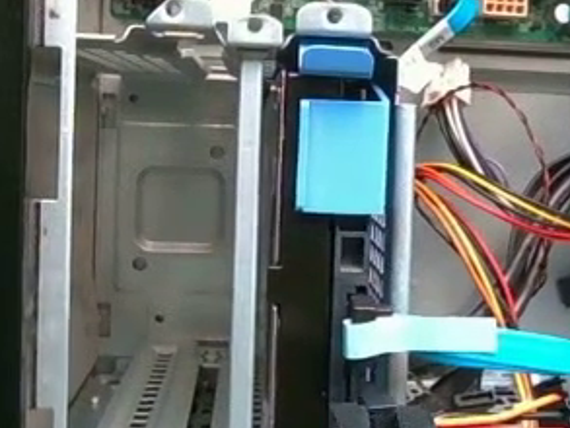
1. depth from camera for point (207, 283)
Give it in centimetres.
33.3 cm.
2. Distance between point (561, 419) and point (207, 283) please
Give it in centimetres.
15.1 cm.
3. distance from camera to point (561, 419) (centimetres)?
26.0 cm.
